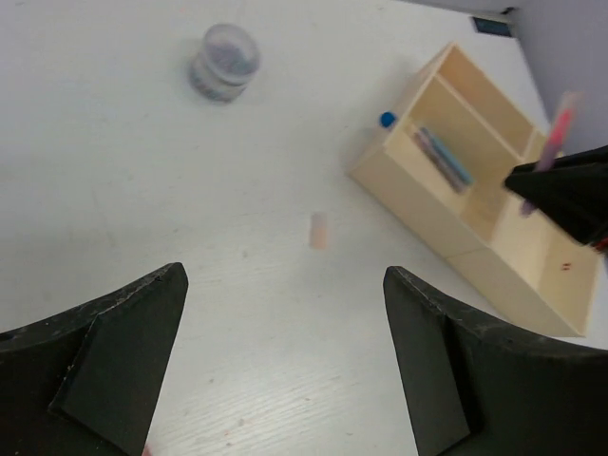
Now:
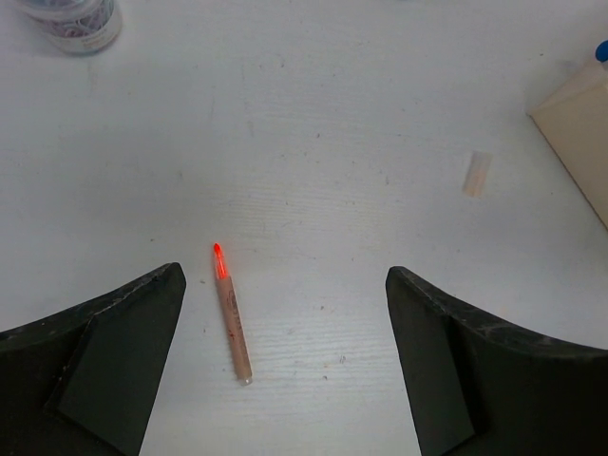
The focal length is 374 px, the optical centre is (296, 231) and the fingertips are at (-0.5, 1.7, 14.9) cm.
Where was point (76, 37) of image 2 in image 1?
out of view
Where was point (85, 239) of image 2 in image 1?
out of view
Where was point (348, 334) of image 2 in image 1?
[241, 398]
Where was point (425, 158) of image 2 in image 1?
[272, 227]
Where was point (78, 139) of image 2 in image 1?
out of view
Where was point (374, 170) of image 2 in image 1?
[231, 248]
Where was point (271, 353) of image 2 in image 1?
[172, 439]
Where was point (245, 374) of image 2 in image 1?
out of view
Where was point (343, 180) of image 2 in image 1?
[206, 264]
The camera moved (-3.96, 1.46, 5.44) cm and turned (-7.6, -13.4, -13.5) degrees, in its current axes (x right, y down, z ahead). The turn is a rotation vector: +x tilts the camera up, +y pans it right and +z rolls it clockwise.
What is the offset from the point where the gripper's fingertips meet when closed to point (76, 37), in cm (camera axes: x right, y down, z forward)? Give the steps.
Match in image 1: out of view, so can't triangulate
Depth ≈ 24.3 cm
Right of the camera ≈ -14.5 cm
Down from the camera ≈ -12.8 cm
From the fingertips = (right, down, depth) - fingertips = (-14.5, -12.8, 24.3) - (-0.5, 1.7, 14.9) = (-14.0, -14.5, 9.4) cm
Is that point where the fingertips would close? no
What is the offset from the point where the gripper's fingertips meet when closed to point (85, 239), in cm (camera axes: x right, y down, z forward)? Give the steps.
Match in image 1: out of view, so can't triangulate
Depth ≈ 26.0 cm
Right of the camera = (x - centre x) * depth / focal length = (85 - 296) * 26.0 / 374 = -14.7 cm
Down from the camera = (y - centre y) * depth / focal length = (239 - 231) * 26.0 / 374 = 0.6 cm
From the fingertips = (right, down, depth) - fingertips = (-14.7, 0.6, 26.0) - (-0.5, 1.7, 14.9) = (-14.2, -1.1, 11.1) cm
Is that point where the fingertips would close? no
